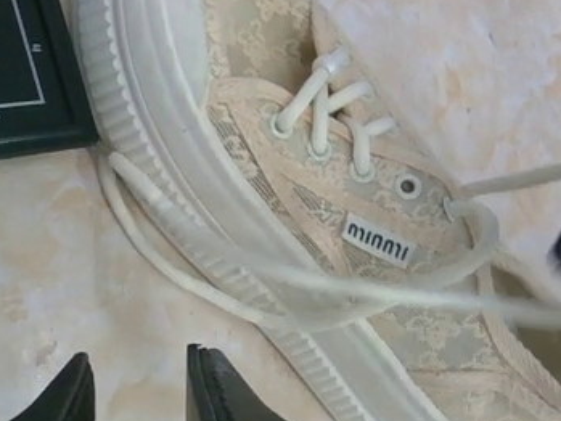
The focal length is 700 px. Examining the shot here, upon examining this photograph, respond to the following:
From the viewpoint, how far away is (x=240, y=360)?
0.264m

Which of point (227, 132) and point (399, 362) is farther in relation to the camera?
point (399, 362)

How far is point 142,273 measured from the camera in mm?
244

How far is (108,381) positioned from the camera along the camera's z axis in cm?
22.4

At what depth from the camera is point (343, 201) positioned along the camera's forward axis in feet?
0.781

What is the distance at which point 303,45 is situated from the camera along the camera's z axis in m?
0.263

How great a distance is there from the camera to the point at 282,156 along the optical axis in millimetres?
233

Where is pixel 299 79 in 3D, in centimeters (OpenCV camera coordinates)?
(0.5, -4.6, 25.7)

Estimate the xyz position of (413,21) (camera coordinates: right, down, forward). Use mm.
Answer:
(67, -98, 395)

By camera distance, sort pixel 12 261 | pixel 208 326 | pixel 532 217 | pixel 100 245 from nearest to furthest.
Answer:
pixel 12 261, pixel 100 245, pixel 208 326, pixel 532 217

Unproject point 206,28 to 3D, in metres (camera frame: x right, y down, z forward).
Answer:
(-0.024, -0.057, 0.224)

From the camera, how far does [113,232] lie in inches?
9.45

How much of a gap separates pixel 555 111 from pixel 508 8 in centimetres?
6.9

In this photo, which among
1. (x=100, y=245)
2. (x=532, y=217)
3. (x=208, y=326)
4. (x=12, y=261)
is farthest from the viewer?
(x=532, y=217)

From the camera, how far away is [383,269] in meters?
0.240

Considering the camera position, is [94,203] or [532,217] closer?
[94,203]

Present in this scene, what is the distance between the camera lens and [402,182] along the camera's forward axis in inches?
9.66

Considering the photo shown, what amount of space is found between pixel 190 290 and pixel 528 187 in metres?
0.250

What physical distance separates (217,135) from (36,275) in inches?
2.91

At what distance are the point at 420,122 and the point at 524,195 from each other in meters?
0.090

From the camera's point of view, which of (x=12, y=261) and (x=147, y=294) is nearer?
(x=12, y=261)

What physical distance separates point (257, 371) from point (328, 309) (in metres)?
0.046

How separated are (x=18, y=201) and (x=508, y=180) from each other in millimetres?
287
